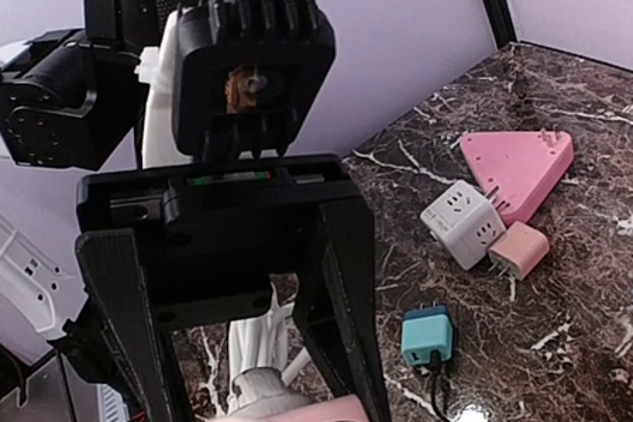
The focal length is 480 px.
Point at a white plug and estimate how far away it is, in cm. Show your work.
Position in the image: (463, 219)
Edge pixels: (440, 195), (488, 247)
Size in the image = sqrt((488 - 440)^2 + (247 - 195)^2) = 71 px
Real size ≈ 6.8 cm
Depth = focal length * real size / size in the image = 480 * 6.8 / 71 = 46.0 cm
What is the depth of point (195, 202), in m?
0.15
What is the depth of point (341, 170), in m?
0.18
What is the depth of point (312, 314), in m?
0.18
